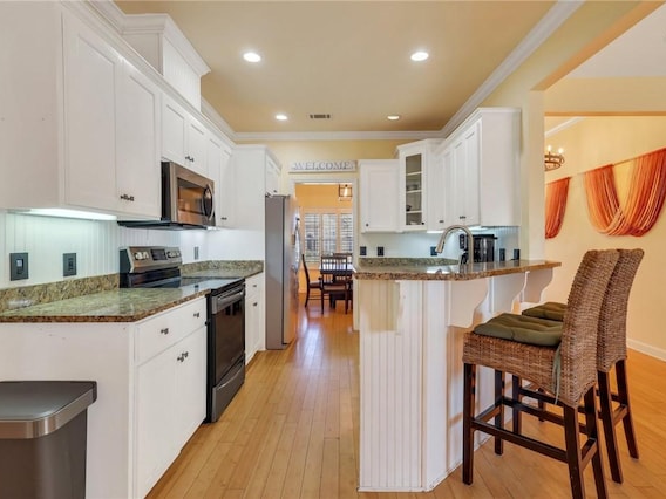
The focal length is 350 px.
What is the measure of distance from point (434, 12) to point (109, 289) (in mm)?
2740

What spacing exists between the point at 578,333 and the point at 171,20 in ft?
9.70

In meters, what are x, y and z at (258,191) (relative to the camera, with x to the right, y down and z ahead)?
(-0.83, -0.64, 3.85)

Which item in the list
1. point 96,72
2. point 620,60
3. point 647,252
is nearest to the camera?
point 96,72

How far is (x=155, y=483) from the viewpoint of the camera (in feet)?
5.41

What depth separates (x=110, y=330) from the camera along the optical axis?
4.61 feet

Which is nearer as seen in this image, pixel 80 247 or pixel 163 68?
pixel 80 247

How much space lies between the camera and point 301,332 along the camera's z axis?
4726mm

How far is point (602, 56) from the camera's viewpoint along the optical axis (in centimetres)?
273

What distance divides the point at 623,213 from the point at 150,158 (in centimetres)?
466

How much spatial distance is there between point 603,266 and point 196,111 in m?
2.78

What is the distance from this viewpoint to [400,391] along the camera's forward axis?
1.69m

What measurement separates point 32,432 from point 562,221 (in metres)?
5.77

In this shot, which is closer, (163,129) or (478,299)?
(478,299)

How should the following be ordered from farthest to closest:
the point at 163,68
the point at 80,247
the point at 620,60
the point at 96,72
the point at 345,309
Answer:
1. the point at 345,309
2. the point at 620,60
3. the point at 163,68
4. the point at 80,247
5. the point at 96,72

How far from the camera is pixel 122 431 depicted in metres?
1.41

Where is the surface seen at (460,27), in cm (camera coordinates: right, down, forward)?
(90, -157, 246)

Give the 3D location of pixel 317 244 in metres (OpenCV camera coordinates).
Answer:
(-0.39, -0.13, 8.40)

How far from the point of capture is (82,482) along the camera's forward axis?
1.37 meters

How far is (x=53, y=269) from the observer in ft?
5.79

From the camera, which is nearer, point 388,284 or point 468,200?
point 388,284

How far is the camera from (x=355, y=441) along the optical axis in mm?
2093

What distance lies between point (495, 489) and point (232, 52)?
3.34 metres
